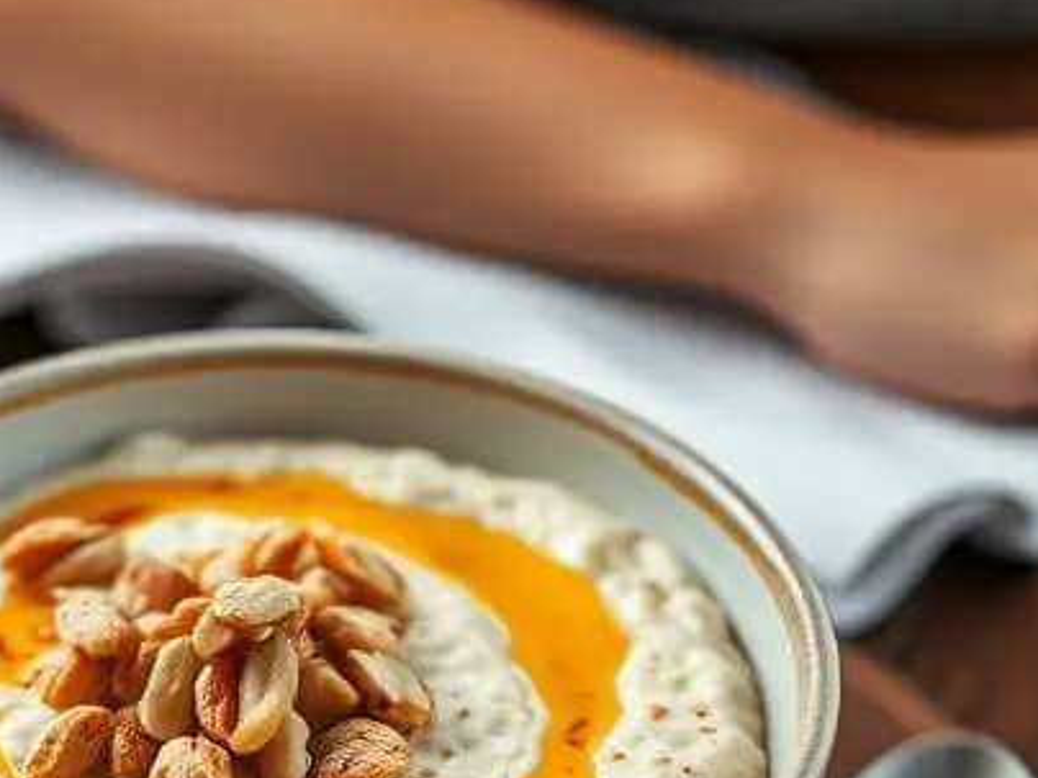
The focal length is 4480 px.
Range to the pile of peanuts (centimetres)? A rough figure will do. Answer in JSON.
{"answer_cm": 63}
